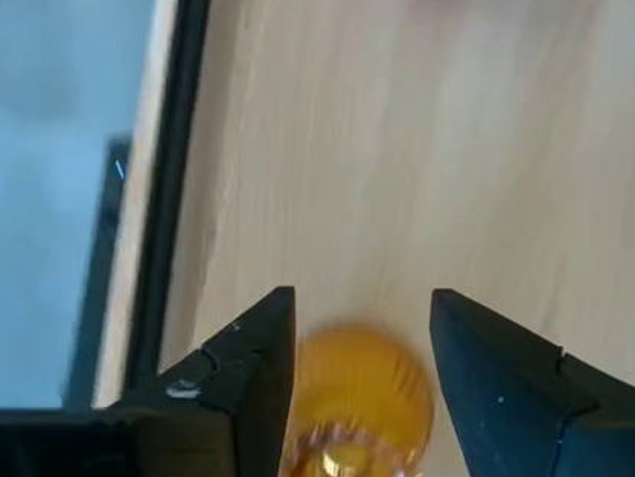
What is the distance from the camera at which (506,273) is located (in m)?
0.20

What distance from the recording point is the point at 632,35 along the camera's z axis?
7.92 inches

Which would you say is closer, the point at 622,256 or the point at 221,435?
the point at 221,435

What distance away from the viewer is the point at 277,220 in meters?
0.20

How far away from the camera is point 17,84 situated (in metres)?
1.20

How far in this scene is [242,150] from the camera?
0.21m

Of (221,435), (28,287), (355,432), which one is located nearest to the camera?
(221,435)

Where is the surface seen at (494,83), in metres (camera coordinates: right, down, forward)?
(0.074, -0.065, 0.203)

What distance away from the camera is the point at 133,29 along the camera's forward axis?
3.863 feet

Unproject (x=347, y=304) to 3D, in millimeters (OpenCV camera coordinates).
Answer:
(12, 27, 201)

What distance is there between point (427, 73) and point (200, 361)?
17.1cm

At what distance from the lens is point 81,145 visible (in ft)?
3.83

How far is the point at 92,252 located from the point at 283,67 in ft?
3.47

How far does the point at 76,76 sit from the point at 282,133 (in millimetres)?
1179

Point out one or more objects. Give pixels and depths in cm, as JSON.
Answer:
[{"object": "amber holder", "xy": [349, 412], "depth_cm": 18.7}]

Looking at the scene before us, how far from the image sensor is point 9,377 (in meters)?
1.15

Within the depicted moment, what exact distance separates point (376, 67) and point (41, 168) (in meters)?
1.19

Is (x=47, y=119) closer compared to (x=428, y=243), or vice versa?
(x=428, y=243)
